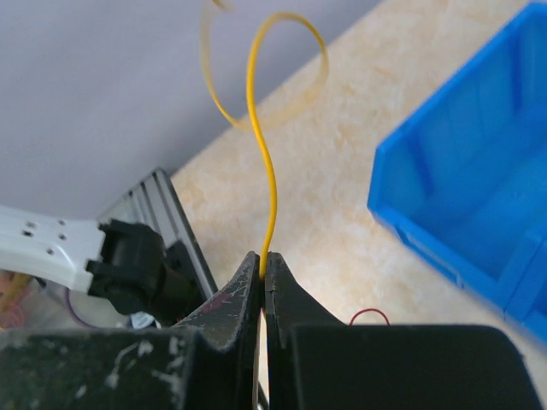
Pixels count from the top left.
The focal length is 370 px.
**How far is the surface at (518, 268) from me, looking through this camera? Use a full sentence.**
The estimated depth of the surface at (518, 268) from the camera is 24.6 cm.

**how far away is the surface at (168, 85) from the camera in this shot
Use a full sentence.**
In camera coordinates, the surface at (168, 85) has a depth of 63.4 cm.

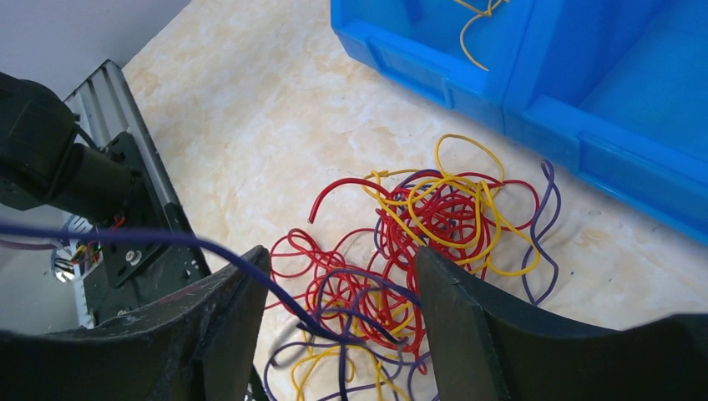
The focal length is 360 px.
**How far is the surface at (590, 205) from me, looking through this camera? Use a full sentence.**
The estimated depth of the surface at (590, 205) from the camera is 20.0 cm.

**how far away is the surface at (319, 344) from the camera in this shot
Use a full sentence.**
In camera coordinates, the surface at (319, 344) has a depth of 23.0 cm.

